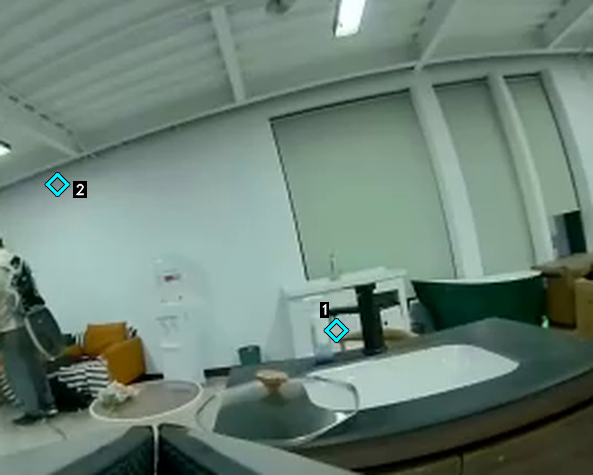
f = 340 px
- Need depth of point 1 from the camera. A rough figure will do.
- 2.9 meters
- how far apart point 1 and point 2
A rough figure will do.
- 3.4 meters
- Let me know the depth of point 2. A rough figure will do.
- 3.2 meters
